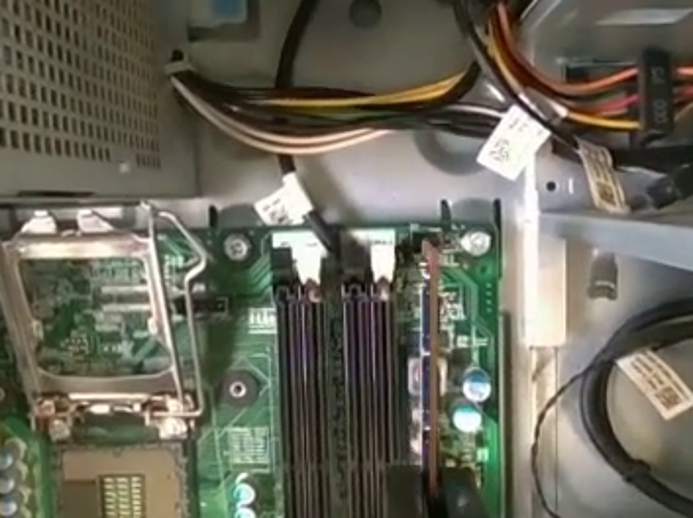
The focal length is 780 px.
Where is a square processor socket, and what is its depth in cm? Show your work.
Pixel: (120, 495)
Opposite edges: (57, 511), (184, 506)
Span in pixels = √((184 - 57)² + (511 - 506)²) = 127 px
True span ≈ 4.0 cm
Depth = focal length · true span / span in pixels = 780 · 4.0 / 127 = 24.6 cm
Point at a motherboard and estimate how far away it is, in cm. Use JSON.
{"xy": [6, 432], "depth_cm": 23.8}
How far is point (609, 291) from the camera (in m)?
0.242
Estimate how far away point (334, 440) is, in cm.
23.4
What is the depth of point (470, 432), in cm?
23.8
